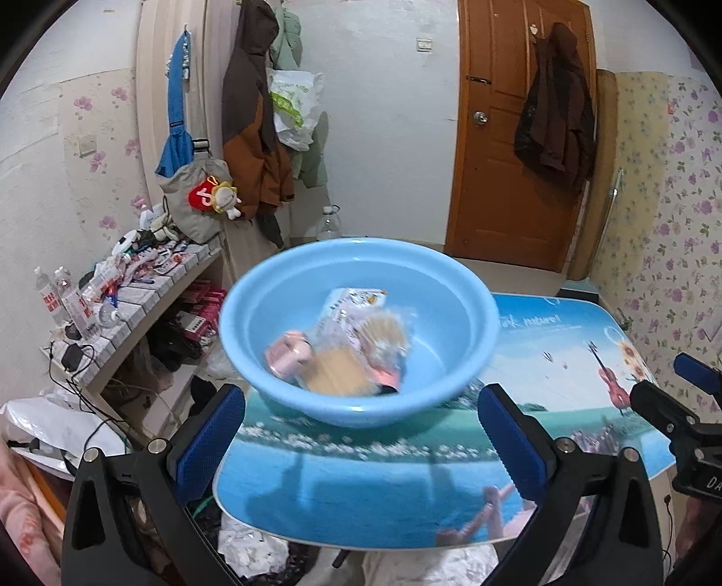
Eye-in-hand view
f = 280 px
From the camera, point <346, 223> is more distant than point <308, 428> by 146.0cm.
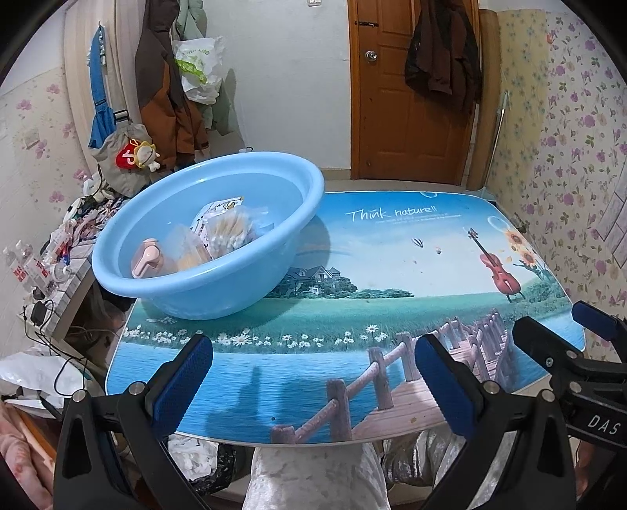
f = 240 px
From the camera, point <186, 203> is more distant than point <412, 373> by 13.5cm.
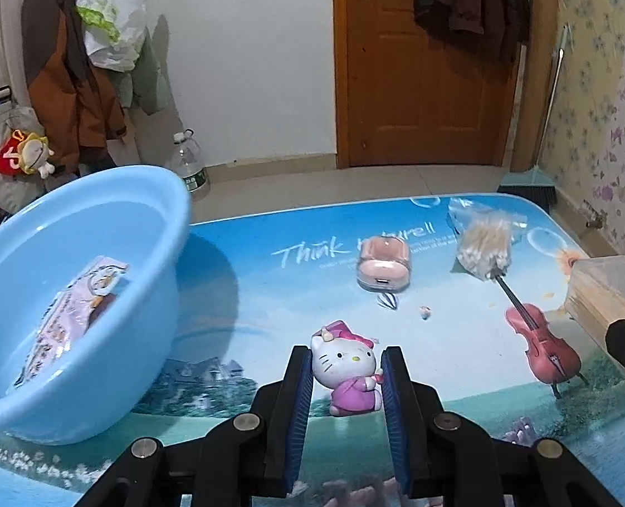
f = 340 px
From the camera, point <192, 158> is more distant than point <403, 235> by 120.4cm.
